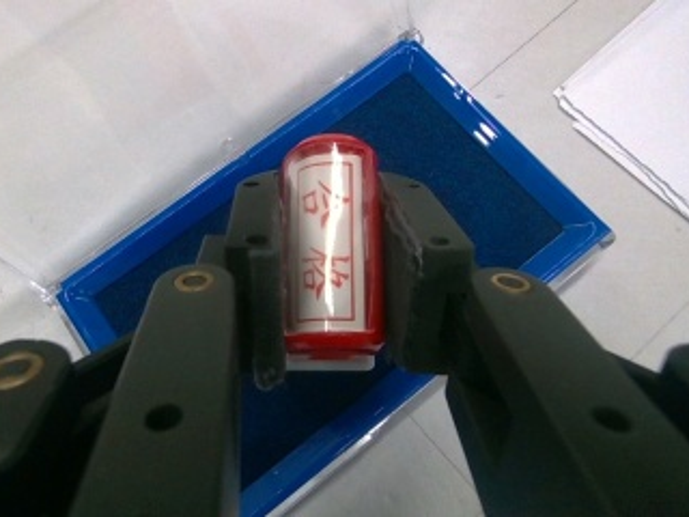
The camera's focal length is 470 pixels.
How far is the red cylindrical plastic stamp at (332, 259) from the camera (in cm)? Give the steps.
Real span ≈ 5.0 cm
Endpoints: (329, 134), (335, 360)
Apparent span = √((335 - 329)² + (360 - 134)²) = 226 px
Depth = focal length × real span / apparent span = 470 × 5.0 / 226 = 10.4 cm
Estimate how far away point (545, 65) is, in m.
0.158
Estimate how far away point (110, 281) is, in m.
0.133
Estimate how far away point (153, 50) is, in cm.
17.1
